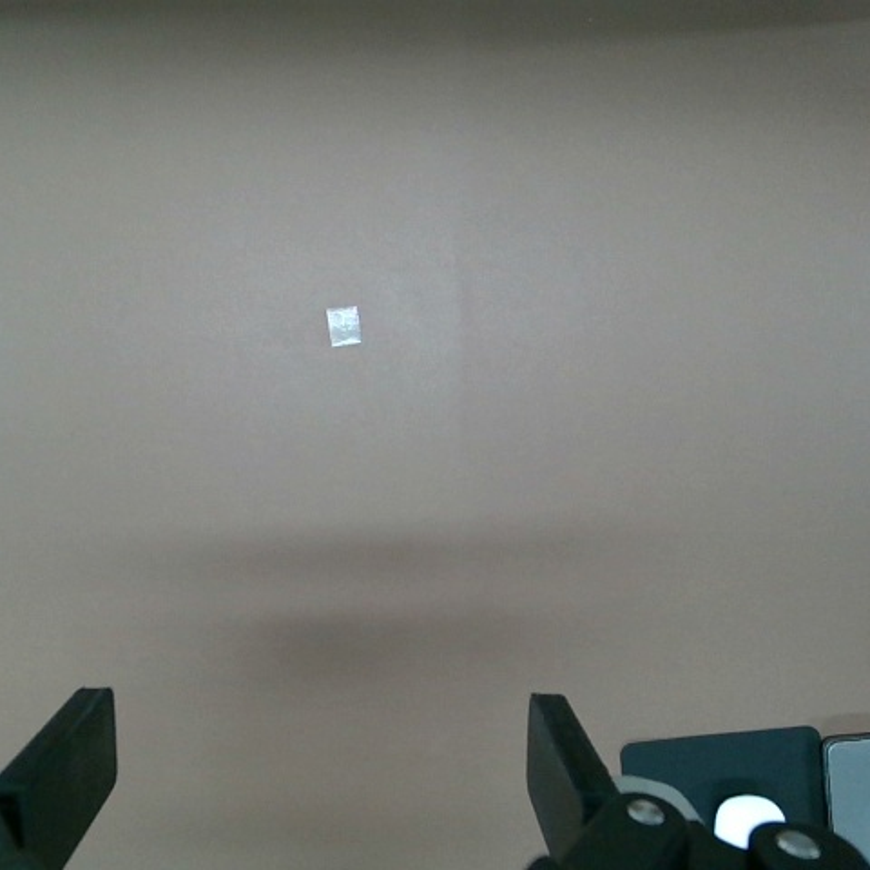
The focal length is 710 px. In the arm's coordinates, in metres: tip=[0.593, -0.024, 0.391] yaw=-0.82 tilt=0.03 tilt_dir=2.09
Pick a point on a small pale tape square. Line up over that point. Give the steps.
Small pale tape square: at (345, 327)
Going straight down, the gripper lands at: (371, 480)
Offset right in the picture ≈ -0.018 m
Offset up in the picture ≈ 0.122 m
Picture right, in the arm's axes = (cos(yaw), sin(yaw)) = (cos(-0.82), sin(-0.82)) = (0.682, -0.731)
Picture up, in the arm's axes = (-sin(yaw), cos(yaw)) = (0.731, 0.682)
Move = offset right × picture right + offset up × picture up = -0.018 × (0.682, -0.731) + 0.122 × (0.731, 0.682) = (0.077, 0.096) m
Goal = tip + move = (0.593, -0.024) + (0.077, 0.096) = (0.670, 0.072) m
Length of the move = √(0.077² + 0.096²) = 0.123 m
Lined up already (within 0.02 m)? 0.123 ≥ 0.02, so no
